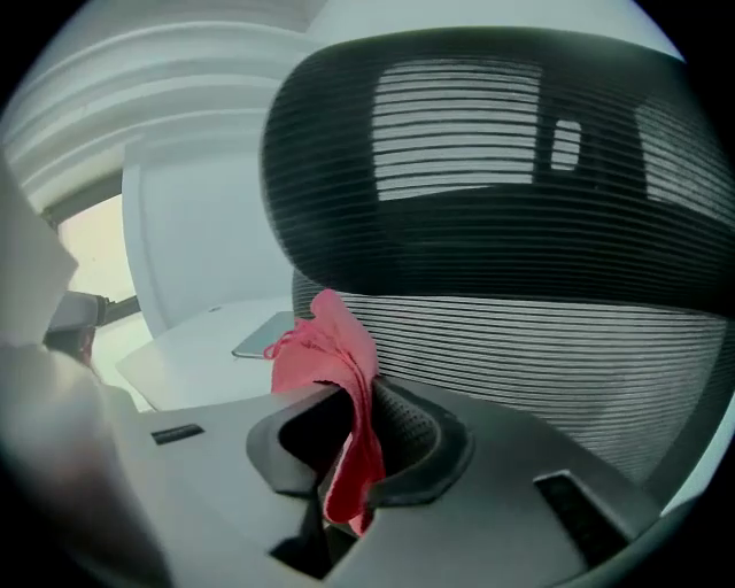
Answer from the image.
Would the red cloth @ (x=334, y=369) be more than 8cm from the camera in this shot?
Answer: Yes
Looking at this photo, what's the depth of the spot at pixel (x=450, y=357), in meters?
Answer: Close to 0.11m.
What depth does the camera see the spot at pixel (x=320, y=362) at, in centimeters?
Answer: Estimated at 11cm.
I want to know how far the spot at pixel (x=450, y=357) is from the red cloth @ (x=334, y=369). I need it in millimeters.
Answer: Around 77mm, point to point.
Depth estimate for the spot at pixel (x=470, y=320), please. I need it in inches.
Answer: It's roughly 4in from the lens.
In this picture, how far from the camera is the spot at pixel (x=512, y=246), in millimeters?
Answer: Depth: 62mm.
